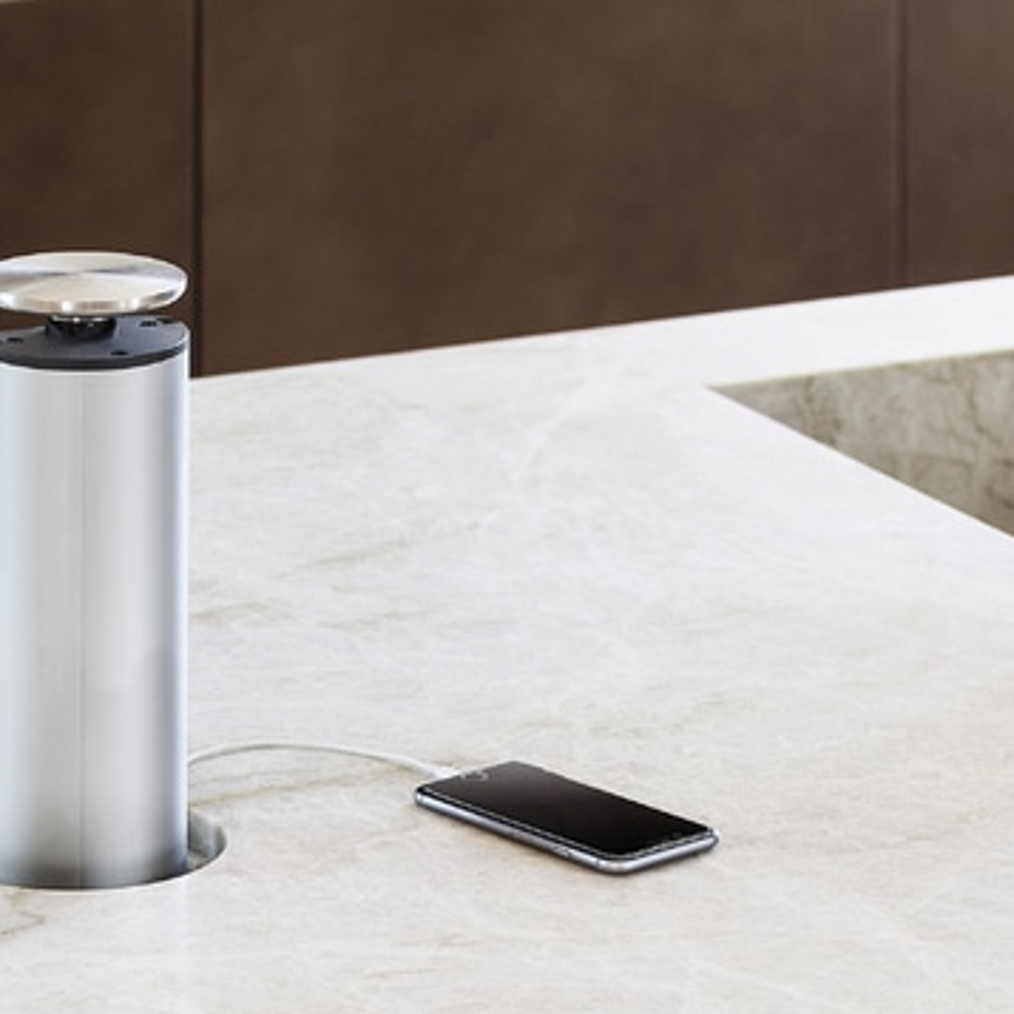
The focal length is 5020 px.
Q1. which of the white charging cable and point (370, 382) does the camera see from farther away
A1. Point (370, 382)

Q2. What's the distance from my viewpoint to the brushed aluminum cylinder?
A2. 2.22 metres

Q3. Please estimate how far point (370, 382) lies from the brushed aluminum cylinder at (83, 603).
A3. 0.81 metres

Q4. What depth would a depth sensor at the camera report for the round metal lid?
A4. 2.21 metres

